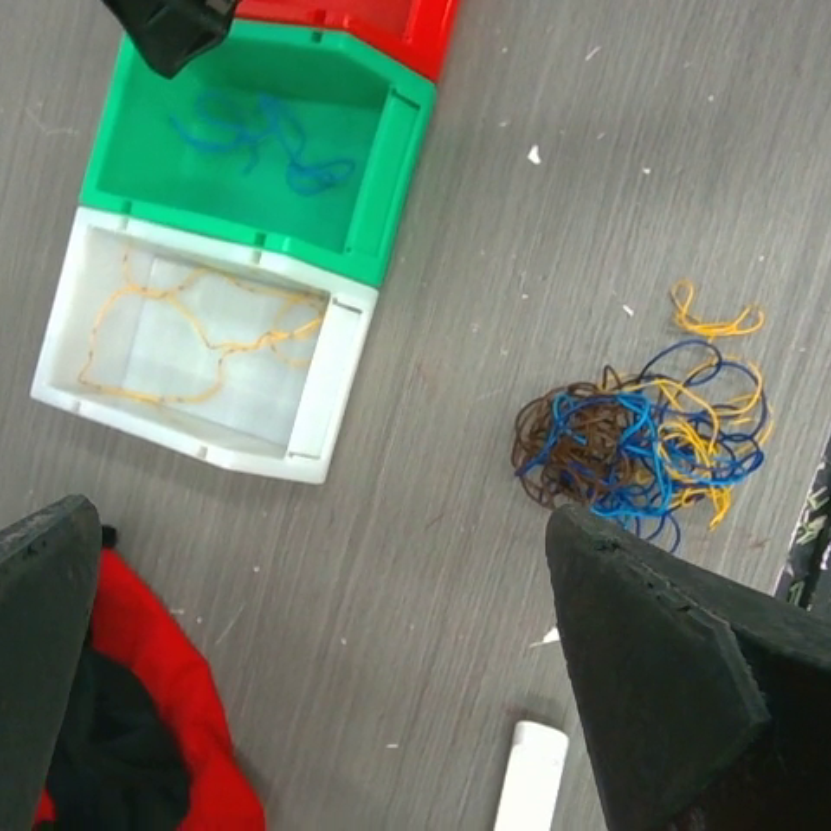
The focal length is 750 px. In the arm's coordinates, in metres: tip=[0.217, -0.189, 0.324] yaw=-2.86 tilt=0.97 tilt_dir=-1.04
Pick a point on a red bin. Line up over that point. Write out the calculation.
Red bin: pixel (395, 35)
Where the gripper would land: (505, 477)
Offset right in the image ~ -0.052 m
Offset up in the image ~ 0.249 m
Image right, in the arm's axes = (cos(yaw), sin(yaw)) = (cos(-2.86), sin(-2.86)) = (-0.961, -0.278)
Image up, in the arm's axes = (-sin(yaw), cos(yaw)) = (0.278, -0.961)
Move = offset right * image right + offset up * image up = -0.052 * (-0.961, -0.278) + 0.249 * (0.278, -0.961) = (0.119, -0.225) m
Target = tip + move = (0.217, -0.189) + (0.119, -0.225) = (0.336, -0.414) m
Length of the move = sqrt(0.119**2 + (-0.225)**2) = 0.255 m
Lined up before moving (within 0.02 m)? 0.255 >= 0.02, so no
